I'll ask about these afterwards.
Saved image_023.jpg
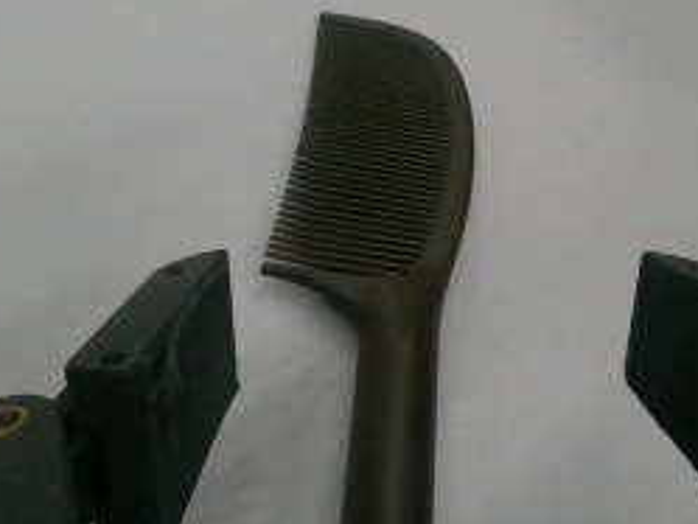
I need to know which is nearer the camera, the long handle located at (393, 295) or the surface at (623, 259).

The long handle located at (393, 295).

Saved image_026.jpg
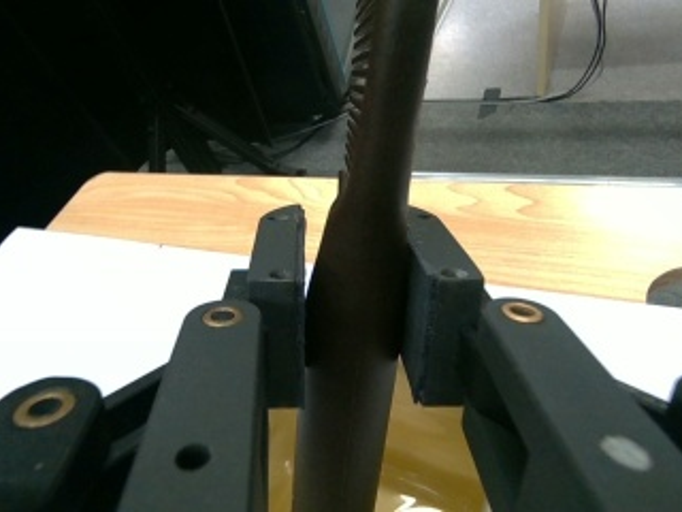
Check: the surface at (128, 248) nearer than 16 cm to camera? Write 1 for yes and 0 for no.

0

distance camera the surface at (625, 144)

The surface at (625, 144) sits about 121.5 cm away.

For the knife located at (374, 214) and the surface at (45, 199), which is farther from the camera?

The surface at (45, 199).

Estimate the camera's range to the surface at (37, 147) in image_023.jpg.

It's roughly 16.1 cm from the lens.

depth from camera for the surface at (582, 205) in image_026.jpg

Estimated at 30.6 cm.

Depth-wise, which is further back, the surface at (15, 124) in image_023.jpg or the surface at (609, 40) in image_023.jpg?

The surface at (609, 40) in image_023.jpg, by depth.

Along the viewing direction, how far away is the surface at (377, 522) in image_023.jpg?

Maybe 12.1 cm.

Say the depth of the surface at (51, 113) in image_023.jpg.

It's about 16.7 cm away.

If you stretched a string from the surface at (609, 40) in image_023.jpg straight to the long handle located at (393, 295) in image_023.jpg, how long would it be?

Roughly 15.8 cm.

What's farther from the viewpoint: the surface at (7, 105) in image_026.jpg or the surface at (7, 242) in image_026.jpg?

It would be the surface at (7, 105) in image_026.jpg.

